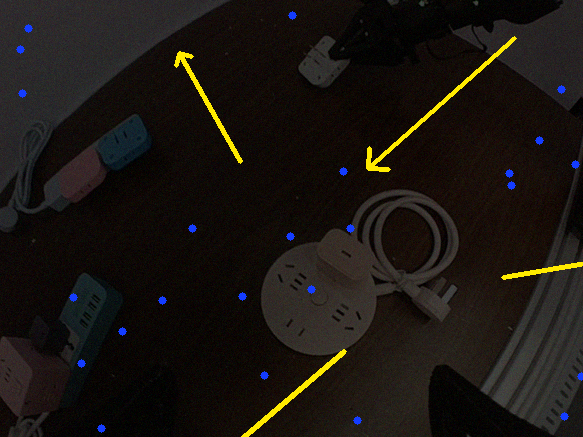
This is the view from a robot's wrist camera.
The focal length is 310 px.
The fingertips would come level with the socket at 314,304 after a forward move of 6 in.
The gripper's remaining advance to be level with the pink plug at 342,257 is 5 in.
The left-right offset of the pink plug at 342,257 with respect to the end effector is 1 in to the right.
